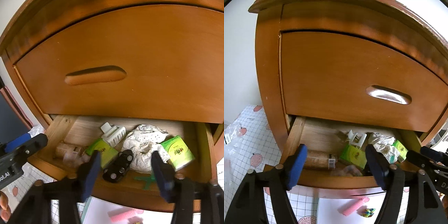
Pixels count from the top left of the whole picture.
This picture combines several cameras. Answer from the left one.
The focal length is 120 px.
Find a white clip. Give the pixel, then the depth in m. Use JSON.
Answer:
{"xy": [112, 134], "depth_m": 0.261}

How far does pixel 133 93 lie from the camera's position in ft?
0.499

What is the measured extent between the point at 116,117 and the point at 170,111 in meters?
0.196

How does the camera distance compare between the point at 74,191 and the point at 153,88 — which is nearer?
the point at 74,191

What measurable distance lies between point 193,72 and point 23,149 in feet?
0.682

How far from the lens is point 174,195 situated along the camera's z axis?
5.8 centimetres

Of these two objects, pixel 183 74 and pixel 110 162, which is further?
pixel 110 162

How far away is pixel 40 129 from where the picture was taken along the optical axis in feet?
2.138

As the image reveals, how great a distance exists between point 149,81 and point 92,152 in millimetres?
187

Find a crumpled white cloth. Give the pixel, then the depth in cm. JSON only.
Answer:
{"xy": [144, 149], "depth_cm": 21.8}

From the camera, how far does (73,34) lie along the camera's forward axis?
117 millimetres

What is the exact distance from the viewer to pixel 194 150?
0.655 feet

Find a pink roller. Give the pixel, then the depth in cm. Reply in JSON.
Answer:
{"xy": [124, 215], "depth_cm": 24.9}

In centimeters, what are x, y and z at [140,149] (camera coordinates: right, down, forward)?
(5.4, 7.3, 22.2)

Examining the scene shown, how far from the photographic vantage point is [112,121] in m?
0.328

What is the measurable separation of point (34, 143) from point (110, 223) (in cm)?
34.0

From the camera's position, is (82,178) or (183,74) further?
(183,74)

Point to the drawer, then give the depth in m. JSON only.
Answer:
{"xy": [132, 196], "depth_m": 0.101}

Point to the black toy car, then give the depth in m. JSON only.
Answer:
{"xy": [118, 166], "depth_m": 0.204}

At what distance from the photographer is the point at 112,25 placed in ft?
0.325

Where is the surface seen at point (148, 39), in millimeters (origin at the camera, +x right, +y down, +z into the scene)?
(34, -71, 99)

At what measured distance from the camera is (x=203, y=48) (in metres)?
0.080
